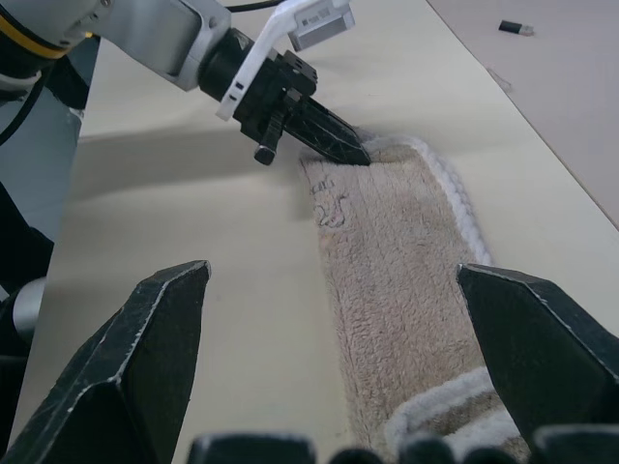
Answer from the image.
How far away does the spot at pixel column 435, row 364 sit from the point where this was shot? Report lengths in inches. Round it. It's roughly 8 in from the lens.
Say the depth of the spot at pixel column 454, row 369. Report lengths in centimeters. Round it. Depth: 19 cm.
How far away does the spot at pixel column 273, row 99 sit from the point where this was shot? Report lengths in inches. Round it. Approximately 10 in.
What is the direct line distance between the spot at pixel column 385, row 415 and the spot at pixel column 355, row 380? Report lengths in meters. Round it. roughly 0.02 m
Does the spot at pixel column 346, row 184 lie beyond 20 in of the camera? No
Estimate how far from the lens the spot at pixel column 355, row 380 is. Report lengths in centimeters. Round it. Approximately 19 cm.
